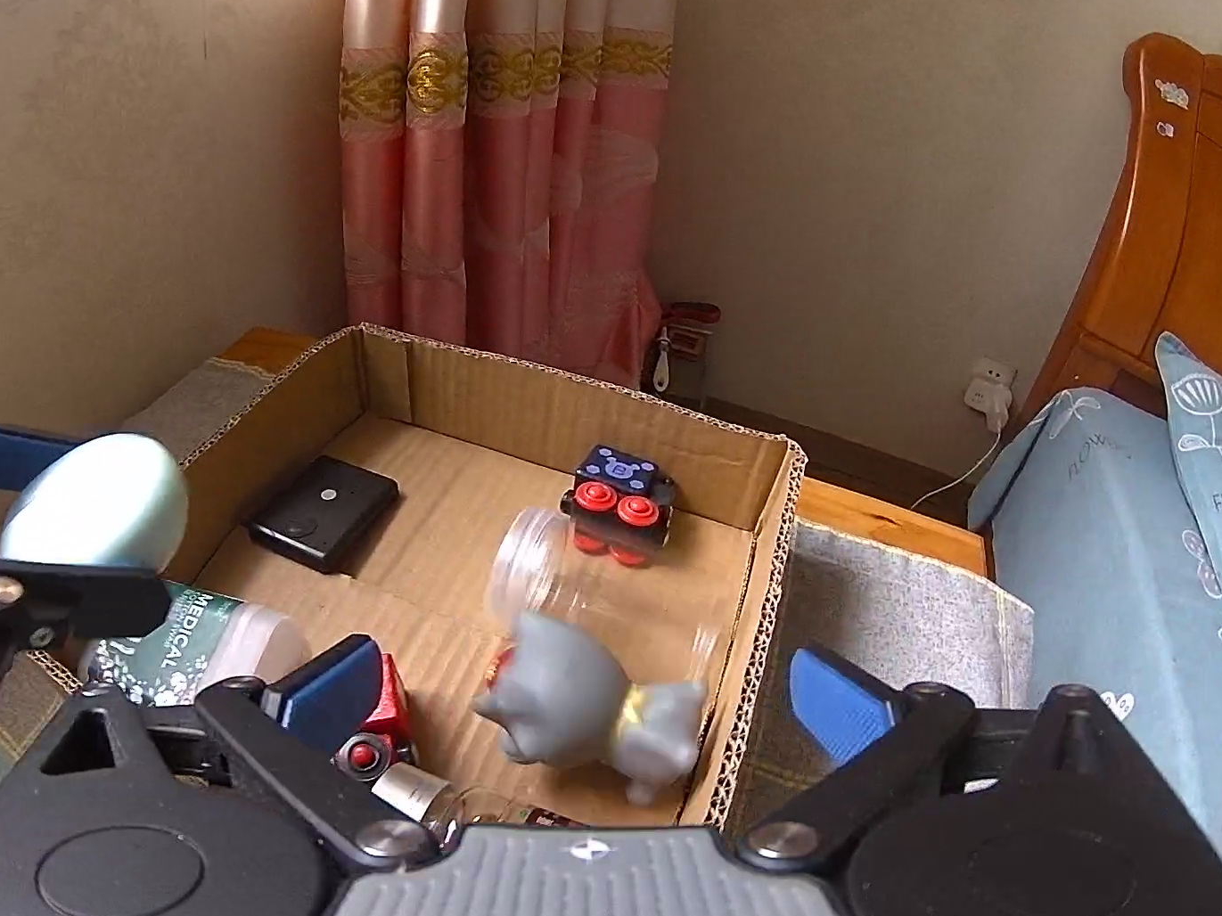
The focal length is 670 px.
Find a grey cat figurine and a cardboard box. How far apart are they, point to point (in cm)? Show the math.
Grey cat figurine: pixel (564, 704), depth ≈ 21.4 cm
Cardboard box: pixel (479, 438), depth ≈ 37.5 cm
Gap in the image plane ≈ 11.5 cm
Depth gap = 37.5 - 21.4 = 16.1 cm
Total distance = sqrt(gap in the image plane^2 + depth gap^2) = sqrt(11.5^2 + 16.1^2) = 19.8 cm
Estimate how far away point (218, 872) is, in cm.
4.7
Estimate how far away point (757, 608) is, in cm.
24.3
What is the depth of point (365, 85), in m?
0.42
